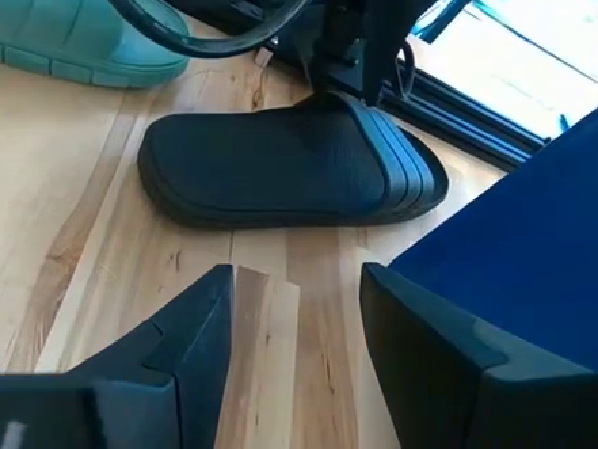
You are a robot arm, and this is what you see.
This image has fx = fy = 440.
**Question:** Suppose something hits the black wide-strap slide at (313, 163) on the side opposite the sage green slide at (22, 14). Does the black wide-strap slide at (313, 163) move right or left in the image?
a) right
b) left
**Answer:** b)

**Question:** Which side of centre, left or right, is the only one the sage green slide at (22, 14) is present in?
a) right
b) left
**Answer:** b)

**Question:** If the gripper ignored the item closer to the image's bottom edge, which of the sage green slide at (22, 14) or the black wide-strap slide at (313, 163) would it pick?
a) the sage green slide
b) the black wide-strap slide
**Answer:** a)

